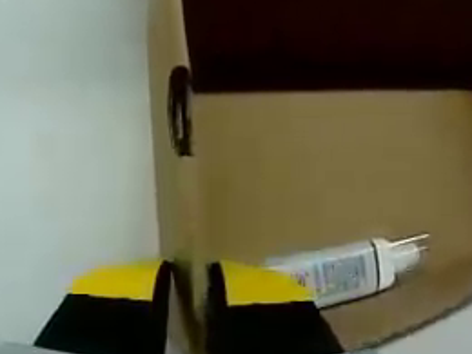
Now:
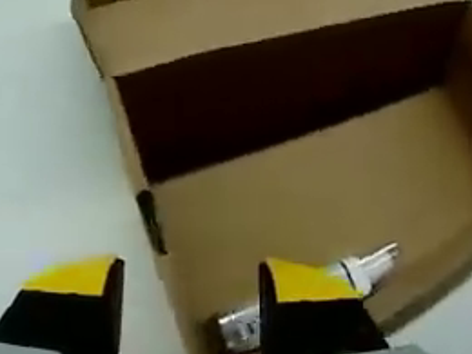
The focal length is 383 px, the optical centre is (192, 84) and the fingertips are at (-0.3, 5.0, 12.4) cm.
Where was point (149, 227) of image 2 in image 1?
[174, 121]
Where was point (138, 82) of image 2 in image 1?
out of view
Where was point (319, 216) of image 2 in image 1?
[354, 180]
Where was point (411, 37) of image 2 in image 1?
out of view
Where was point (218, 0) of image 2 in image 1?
out of view
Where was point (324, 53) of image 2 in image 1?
out of view
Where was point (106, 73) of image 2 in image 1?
out of view
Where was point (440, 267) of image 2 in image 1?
[466, 277]
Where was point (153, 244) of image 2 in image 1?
[174, 141]
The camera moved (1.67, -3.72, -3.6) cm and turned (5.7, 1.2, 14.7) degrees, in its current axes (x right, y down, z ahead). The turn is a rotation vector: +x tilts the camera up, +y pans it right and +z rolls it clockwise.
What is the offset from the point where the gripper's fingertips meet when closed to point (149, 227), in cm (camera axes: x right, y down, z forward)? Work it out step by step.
Match in image 1: (174, 121)
Lens distortion: too large to triangulate
Depth ≈ 15.6 cm
Right of the camera ≈ -1.8 cm
Down from the camera ≈ 6.2 cm
Offset = (right, down, depth) - fingertips = (-1.8, 6.2, 15.6) - (-0.3, 5.0, 12.4) = (-1.5, 1.2, 3.2) cm
Would closing now pinch that exact spot? no
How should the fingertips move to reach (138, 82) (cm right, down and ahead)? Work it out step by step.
Match in image 1: out of view, so can't triangulate
Depth ≈ 19.3 cm
Right of the camera = (x - centre x) · depth / focal length = (138 - 192) · 19.3 / 383 = -2.7 cm
Down from the camera = (y - centre y) · depth / focal length = (82 - 84) · 19.3 / 383 = -0.1 cm
Offset = (right, down, depth) - fingertips = (-2.7, -0.1, 19.3) - (-0.3, 5.0, 12.4) = (-2.4, -5.1, 6.9) cm
Would closing now pinch that exact spot? no
